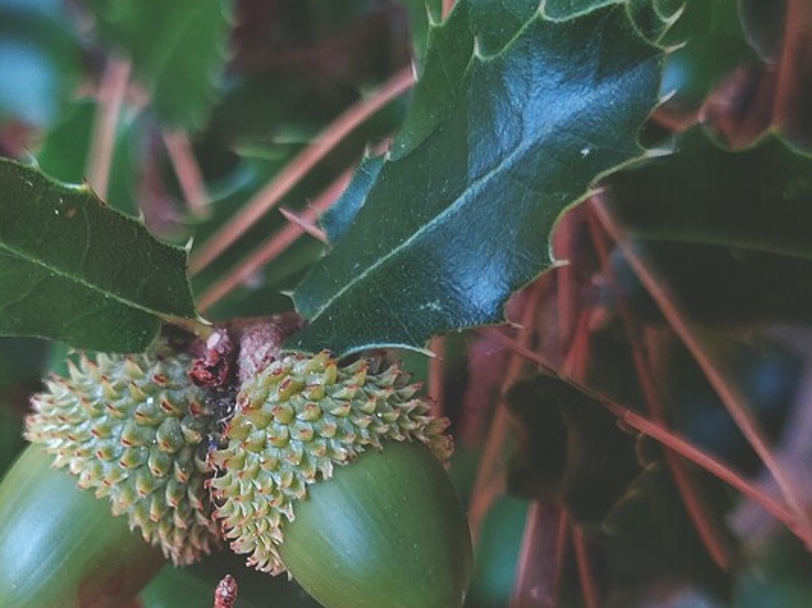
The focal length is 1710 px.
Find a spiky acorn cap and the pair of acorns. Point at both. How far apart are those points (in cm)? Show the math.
Spiky acorn cap: pixel (306, 439), depth ≈ 15.4 cm
Pair of acorns: pixel (218, 482), depth ≈ 15.9 cm
Offset in the image plane ≈ 1.0 cm
Depth offset = 15.9 - 15.4 = 0.5 cm
Total distance = √(offset in the image plane² + depth offset²) = √(1.0² + 0.5²) = 1.1 cm
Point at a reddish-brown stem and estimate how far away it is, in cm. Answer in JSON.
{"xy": [727, 396], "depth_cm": 19.7}
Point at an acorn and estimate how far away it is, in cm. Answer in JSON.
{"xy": [93, 499], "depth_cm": 16.3}
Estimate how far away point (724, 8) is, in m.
0.187
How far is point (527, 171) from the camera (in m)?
0.149
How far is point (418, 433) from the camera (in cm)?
16.0
